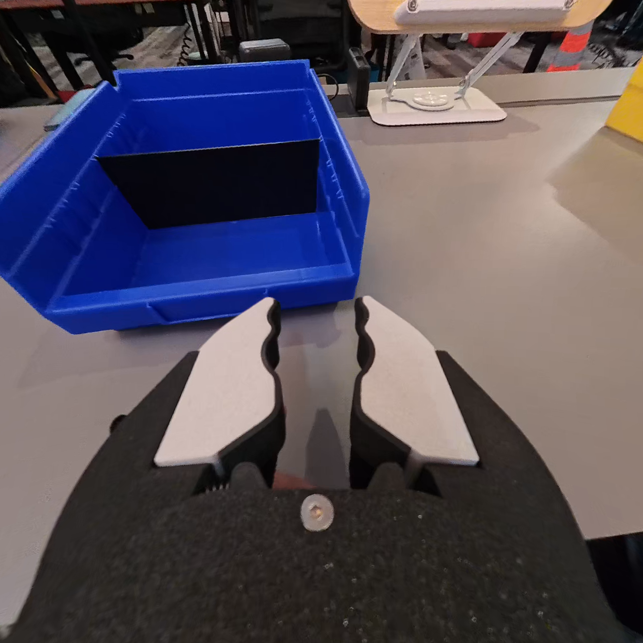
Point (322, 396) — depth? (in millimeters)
192 mm
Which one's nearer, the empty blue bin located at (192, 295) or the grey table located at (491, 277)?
the empty blue bin
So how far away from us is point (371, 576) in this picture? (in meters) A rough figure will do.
0.04 m
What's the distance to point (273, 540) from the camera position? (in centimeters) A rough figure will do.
5 cm
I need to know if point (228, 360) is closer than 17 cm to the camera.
yes
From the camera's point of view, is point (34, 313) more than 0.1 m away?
yes
